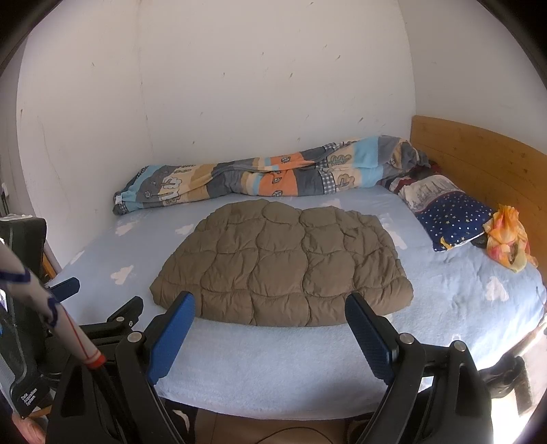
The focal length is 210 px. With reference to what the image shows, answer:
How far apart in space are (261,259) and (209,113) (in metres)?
1.27

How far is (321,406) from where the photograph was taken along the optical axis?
0.801 feet

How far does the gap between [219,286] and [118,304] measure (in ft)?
1.15

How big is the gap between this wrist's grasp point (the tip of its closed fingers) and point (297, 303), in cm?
23.1

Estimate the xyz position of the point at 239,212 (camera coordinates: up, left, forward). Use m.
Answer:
(0.059, 0.077, 0.528)

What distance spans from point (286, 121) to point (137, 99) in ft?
3.66

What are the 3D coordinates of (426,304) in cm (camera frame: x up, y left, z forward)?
(-15.3, -34.7, 35.3)

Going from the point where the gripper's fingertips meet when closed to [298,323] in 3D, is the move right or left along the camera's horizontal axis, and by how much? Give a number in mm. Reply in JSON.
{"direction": "right", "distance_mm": 49}

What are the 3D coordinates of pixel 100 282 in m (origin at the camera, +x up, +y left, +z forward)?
(-0.156, 0.569, 0.527)

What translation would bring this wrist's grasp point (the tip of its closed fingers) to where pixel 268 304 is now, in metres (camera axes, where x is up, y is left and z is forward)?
(-0.081, 0.003, 0.218)

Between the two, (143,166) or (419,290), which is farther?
(143,166)

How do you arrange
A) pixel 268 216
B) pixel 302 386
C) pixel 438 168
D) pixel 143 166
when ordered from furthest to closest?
pixel 143 166 > pixel 438 168 > pixel 268 216 > pixel 302 386

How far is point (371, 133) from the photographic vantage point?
1.21 meters

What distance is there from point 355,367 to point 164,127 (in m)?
1.70

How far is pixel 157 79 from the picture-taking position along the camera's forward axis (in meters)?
1.06

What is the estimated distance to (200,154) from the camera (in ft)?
4.53

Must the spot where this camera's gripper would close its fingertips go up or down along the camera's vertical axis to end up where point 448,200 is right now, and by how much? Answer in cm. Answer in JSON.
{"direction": "up", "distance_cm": 17.3}

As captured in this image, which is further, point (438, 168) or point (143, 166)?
point (143, 166)

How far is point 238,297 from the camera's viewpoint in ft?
1.17

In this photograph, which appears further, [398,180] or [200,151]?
[200,151]

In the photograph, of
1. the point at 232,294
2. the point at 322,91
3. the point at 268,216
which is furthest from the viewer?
the point at 322,91

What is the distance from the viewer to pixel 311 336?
357 millimetres

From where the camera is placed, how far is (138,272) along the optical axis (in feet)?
1.85

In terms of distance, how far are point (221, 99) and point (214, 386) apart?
1485 mm

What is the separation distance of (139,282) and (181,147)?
117.7 centimetres

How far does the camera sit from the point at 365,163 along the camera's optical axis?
0.87 meters

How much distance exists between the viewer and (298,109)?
117.9 centimetres
